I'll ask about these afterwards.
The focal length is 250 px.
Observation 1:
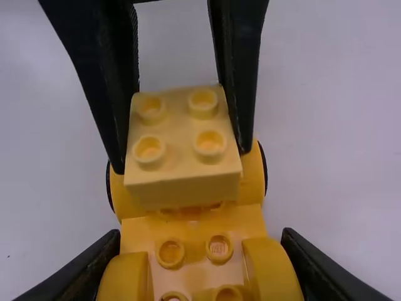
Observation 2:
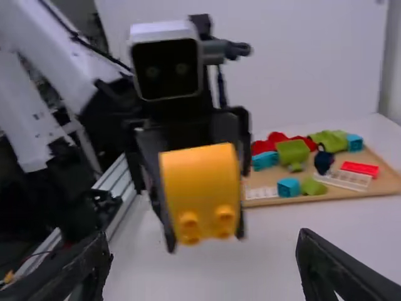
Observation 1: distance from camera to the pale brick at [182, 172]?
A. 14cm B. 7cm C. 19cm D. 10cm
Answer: B
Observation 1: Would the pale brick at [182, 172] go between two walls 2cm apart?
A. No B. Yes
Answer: A
